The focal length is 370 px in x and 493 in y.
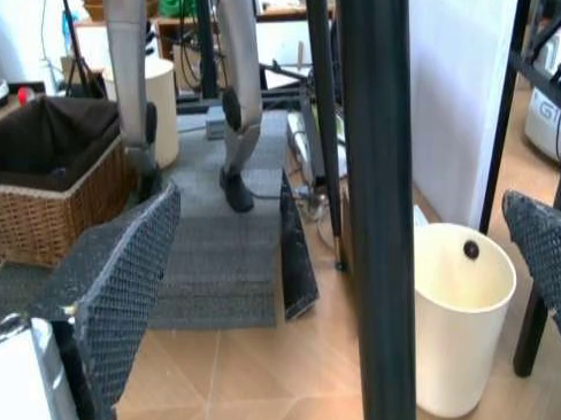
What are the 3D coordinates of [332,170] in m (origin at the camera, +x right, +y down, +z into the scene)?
(0.145, -0.083, 1.018)

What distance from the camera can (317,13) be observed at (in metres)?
0.879

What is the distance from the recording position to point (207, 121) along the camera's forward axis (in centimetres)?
159.3

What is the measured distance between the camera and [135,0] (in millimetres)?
908

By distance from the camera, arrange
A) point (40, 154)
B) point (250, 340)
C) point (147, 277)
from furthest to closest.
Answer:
1. point (40, 154)
2. point (250, 340)
3. point (147, 277)

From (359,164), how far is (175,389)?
788 mm

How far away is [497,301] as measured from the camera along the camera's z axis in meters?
0.770

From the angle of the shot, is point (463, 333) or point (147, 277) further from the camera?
point (463, 333)

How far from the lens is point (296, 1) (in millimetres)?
2276

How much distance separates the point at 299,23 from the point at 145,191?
4.327 ft

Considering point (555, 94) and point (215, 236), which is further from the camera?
point (215, 236)

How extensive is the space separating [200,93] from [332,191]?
1184 millimetres

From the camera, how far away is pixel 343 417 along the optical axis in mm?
822

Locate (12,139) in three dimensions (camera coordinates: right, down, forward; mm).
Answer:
(-801, -160, 1139)

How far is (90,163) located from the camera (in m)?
1.050

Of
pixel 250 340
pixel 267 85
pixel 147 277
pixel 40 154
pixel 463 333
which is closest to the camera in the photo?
pixel 147 277

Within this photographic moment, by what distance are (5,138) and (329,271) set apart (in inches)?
39.48

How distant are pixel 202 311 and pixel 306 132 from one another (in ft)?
2.691

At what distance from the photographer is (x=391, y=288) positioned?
0.954 feet

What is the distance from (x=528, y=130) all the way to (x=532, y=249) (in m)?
1.905

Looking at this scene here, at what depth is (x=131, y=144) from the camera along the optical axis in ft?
3.375

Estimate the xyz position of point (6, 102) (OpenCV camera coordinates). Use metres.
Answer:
(-1.802, -0.533, 2.503)

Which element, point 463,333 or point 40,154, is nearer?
point 463,333
